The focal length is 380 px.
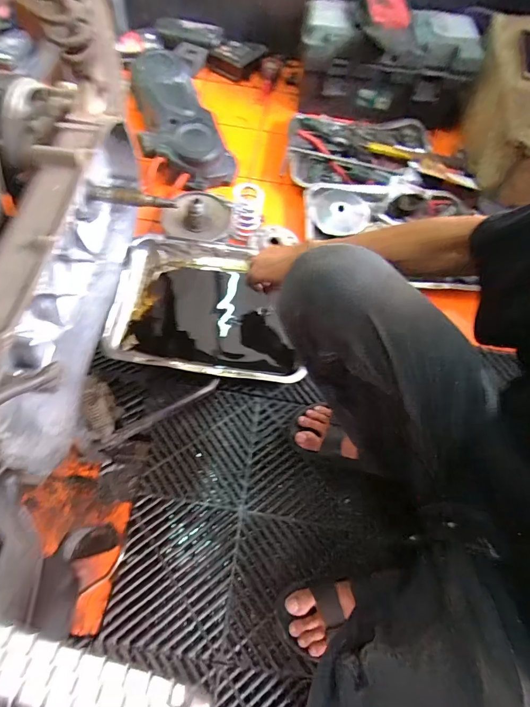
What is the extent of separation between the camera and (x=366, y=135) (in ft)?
3.481

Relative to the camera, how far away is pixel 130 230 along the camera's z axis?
0.591 meters

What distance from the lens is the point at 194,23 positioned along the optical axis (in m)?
1.107

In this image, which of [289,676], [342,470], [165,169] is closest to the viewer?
[289,676]

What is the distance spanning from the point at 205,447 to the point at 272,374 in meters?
0.178

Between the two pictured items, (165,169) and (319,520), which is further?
(165,169)

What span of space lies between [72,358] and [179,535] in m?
0.336

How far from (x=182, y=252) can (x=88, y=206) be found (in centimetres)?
31.8

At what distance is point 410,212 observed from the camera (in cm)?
91.8

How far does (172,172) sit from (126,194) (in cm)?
45.8

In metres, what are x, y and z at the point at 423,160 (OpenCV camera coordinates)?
(0.382, -0.471, 0.970)

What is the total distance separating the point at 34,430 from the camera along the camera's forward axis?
1.429 ft

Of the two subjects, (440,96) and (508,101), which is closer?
(508,101)

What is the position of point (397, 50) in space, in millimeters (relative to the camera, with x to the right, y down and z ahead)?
(306, -712, 932)

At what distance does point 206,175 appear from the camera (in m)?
0.915

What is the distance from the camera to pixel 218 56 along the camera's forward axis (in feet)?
3.681

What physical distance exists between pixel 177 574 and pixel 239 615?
11.0 centimetres

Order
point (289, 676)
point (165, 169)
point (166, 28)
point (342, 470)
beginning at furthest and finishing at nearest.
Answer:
point (166, 28), point (165, 169), point (342, 470), point (289, 676)

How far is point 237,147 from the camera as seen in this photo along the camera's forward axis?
1.090 meters

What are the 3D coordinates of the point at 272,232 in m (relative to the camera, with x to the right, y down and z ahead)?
(0.014, -0.273, 0.871)

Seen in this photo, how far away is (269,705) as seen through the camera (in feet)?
1.738

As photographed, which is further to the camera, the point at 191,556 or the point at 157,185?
the point at 157,185

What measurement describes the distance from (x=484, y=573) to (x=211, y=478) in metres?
0.407
